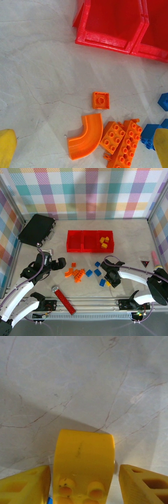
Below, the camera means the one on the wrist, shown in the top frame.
wrist image vertical delta from the tool axis to the orange legos at pixel x=117, y=136: 12.0 cm down
the orange legos at pixel x=117, y=136 depth along approach from the jaw tips: 11.2 cm
lateral correction for the orange legos at pixel x=117, y=136: right
